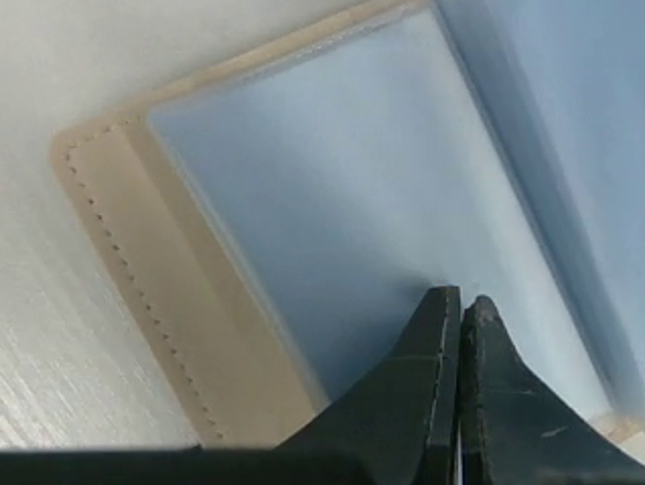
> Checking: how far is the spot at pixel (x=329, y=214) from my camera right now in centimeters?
about 14.8 centimetres
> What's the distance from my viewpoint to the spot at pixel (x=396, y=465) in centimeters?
about 7.4 centimetres
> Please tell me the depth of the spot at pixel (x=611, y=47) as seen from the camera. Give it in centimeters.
about 14.4 centimetres
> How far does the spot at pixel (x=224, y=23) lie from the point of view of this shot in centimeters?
about 15.4 centimetres
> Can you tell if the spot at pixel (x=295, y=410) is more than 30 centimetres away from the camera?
no
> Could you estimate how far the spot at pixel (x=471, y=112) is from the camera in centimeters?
about 14.8 centimetres
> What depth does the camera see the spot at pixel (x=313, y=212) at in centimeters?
about 14.8 centimetres
